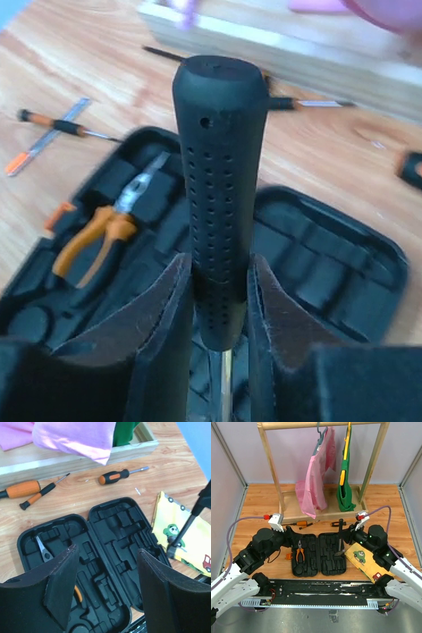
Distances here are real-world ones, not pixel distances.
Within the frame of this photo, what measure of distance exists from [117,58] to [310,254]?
14.08 inches

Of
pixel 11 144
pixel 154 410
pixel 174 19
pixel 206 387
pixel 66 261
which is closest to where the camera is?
pixel 154 410

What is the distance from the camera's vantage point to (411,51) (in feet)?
1.29

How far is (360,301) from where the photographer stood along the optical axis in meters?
0.30

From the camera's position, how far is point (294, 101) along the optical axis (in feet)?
1.35

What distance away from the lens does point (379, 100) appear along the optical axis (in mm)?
368

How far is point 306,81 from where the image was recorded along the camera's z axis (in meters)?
0.41

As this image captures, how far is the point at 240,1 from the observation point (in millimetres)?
504

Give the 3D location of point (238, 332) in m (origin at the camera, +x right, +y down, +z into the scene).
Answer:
(0.010, 0.043, 0.156)

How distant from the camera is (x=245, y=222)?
0.403 feet

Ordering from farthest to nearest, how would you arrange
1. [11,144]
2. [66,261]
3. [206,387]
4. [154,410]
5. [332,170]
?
1. [11,144]
2. [66,261]
3. [332,170]
4. [206,387]
5. [154,410]

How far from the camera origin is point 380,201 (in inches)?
13.83

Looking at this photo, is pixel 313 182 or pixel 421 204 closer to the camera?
pixel 421 204

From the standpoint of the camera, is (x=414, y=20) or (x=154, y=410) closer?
(x=154, y=410)

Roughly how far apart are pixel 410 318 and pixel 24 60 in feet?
1.90

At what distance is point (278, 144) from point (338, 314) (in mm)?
173

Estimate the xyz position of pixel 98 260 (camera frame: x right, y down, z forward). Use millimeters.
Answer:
(-98, 43, 394)

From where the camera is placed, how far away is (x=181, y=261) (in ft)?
0.44

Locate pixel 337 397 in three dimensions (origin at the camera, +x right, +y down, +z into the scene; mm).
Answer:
(9, 13, 31)

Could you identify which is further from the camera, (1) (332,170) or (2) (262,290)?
(1) (332,170)

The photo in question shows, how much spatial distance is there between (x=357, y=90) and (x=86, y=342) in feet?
1.17

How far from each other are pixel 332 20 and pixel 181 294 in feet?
1.38

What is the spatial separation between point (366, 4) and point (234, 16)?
211 mm
